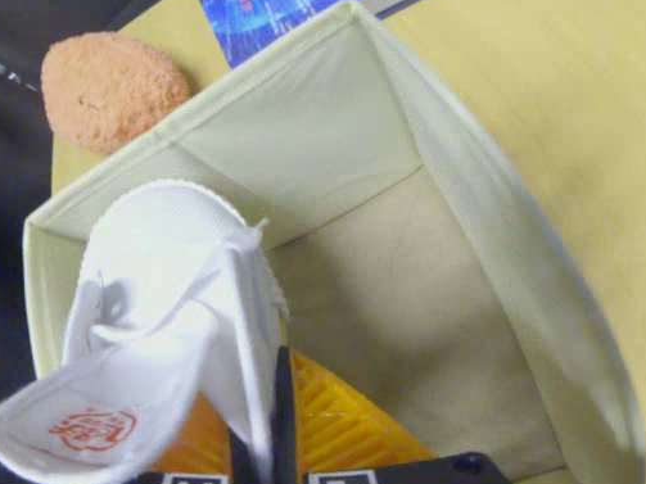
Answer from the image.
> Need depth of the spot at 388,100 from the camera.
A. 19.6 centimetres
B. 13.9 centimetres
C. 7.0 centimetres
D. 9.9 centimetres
A
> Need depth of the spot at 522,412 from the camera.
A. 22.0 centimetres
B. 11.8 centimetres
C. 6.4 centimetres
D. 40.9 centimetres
A
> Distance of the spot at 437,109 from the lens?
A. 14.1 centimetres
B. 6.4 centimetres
A
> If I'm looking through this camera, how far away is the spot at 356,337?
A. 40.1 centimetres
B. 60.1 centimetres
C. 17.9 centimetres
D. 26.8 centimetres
D
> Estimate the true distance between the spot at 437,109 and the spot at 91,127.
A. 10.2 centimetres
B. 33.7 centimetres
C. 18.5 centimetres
B
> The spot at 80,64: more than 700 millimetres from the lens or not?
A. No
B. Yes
A
